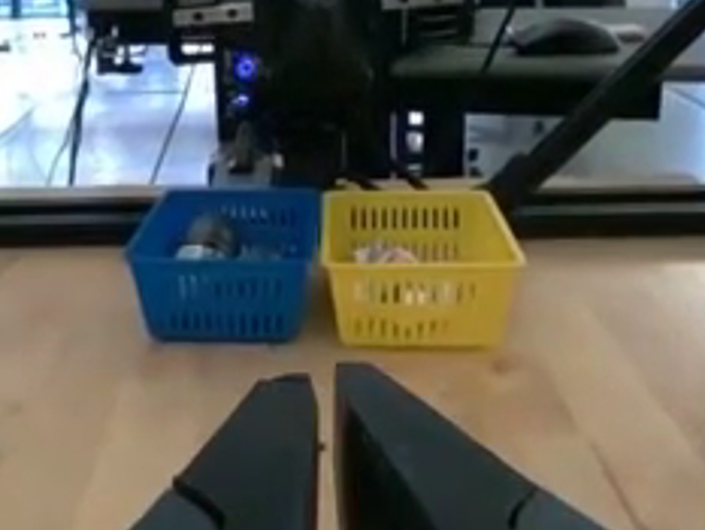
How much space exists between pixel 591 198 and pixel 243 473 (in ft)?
2.54

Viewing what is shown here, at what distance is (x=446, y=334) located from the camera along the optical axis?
588mm

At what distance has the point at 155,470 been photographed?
459 mm

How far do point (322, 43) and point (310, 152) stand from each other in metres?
0.20

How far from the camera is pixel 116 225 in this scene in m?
0.77

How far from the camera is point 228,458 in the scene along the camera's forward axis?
8.1 cm

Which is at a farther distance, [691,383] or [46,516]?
[691,383]

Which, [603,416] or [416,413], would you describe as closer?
[416,413]

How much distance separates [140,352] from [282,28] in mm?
209

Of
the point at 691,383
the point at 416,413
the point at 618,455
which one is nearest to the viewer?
the point at 416,413

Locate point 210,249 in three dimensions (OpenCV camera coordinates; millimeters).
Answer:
(-97, -10, 655)

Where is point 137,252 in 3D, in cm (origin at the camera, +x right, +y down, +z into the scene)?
(-13.2, -0.7, 58.9)

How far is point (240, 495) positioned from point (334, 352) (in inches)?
20.14

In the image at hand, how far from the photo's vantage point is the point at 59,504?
43.3 cm

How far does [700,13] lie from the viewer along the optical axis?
721 mm

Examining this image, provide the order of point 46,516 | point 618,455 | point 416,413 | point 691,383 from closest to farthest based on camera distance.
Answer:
point 416,413 < point 46,516 < point 618,455 < point 691,383

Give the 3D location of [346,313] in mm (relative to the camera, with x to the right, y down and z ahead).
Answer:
(-6, 28, 584)

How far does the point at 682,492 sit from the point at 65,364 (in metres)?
0.33

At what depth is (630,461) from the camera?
1.557ft

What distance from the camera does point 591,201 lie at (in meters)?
0.82

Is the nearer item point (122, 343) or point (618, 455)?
point (618, 455)

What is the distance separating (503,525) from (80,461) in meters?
0.43

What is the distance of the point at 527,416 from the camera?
514 mm
